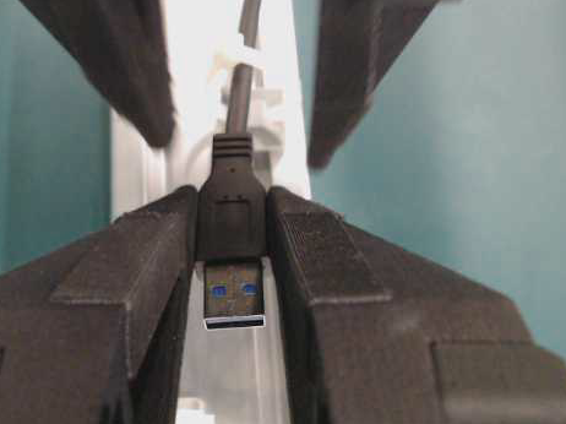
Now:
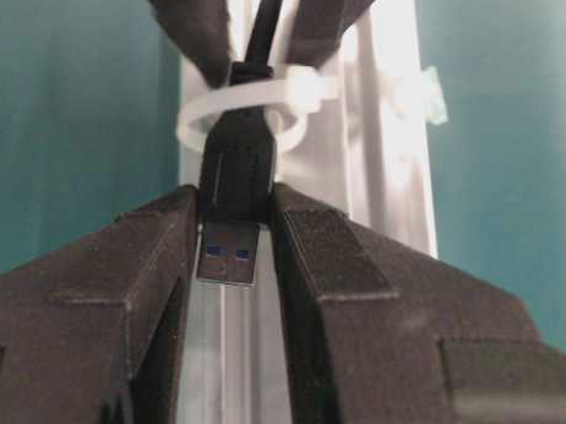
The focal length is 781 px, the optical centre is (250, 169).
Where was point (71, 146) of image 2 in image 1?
hidden
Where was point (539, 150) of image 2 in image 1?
hidden
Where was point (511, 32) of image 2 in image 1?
hidden
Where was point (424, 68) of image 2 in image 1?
hidden
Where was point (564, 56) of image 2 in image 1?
hidden
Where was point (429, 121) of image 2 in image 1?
hidden
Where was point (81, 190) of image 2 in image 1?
out of view
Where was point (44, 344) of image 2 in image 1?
on the gripper
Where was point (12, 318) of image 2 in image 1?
on the gripper
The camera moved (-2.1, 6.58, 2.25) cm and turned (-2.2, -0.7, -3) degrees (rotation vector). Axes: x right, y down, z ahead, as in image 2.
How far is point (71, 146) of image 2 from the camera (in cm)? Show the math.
Match in image 1: hidden, so can't triangulate
Depth by eye ≈ 21.9 cm
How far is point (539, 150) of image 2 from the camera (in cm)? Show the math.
Match in image 1: hidden, so can't triangulate
Depth by eye ≈ 20.8 cm
